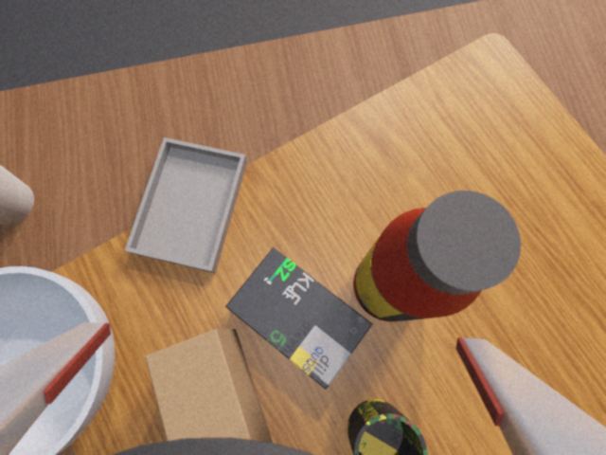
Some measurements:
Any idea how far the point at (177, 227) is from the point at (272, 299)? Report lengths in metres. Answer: 0.077
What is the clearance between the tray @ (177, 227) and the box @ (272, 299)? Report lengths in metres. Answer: 0.021
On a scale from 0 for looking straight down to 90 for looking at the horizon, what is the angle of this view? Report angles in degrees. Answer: 14
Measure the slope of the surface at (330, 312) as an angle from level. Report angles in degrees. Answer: 0
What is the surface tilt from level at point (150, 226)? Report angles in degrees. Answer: 1
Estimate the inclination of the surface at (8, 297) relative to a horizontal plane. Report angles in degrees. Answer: 61
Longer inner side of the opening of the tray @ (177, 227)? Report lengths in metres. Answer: 0.069
